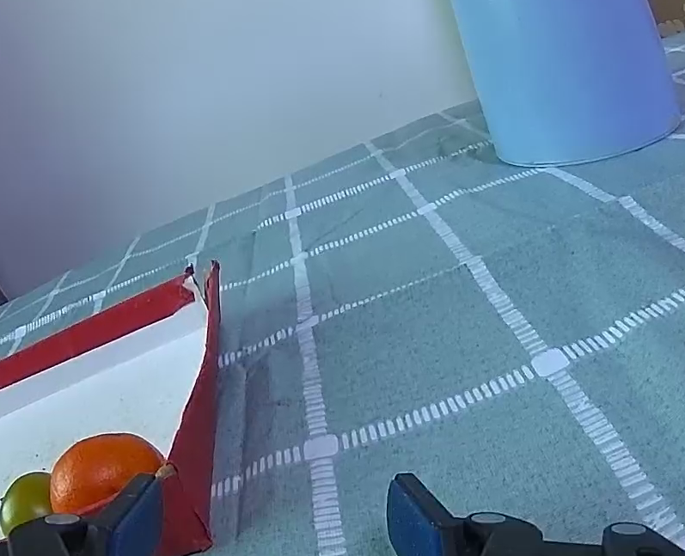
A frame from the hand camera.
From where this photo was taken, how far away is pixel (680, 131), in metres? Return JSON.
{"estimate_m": 0.390}
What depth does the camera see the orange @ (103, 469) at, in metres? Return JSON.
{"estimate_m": 0.202}
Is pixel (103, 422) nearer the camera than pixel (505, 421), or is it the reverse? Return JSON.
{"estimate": "pixel (505, 421)"}
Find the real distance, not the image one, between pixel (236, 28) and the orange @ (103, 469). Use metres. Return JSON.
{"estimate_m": 1.014}
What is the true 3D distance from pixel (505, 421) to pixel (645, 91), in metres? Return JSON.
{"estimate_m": 0.290}
